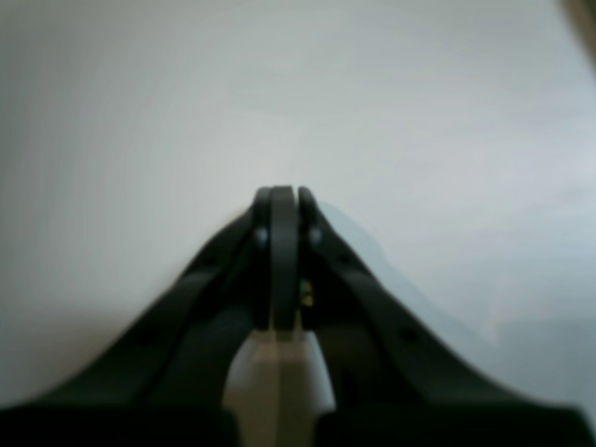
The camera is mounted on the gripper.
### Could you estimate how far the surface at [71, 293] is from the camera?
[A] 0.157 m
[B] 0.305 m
[A] 0.157 m

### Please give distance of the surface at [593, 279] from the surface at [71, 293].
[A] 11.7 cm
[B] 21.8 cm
[B] 21.8 cm

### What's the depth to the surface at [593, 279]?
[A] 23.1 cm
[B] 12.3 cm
[B] 12.3 cm

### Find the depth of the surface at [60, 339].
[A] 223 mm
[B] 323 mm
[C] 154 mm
[C] 154 mm

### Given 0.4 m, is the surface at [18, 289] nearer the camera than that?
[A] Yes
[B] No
[A] Yes

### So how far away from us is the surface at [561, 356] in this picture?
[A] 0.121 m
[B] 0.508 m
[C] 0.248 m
[A] 0.121 m

